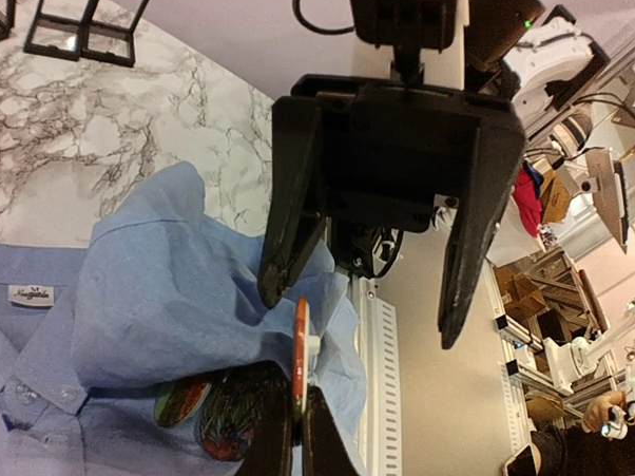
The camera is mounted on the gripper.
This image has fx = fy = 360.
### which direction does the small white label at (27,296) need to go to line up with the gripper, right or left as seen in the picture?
right

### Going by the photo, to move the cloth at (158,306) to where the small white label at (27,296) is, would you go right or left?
left

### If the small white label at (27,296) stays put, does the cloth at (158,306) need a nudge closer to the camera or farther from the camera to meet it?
farther

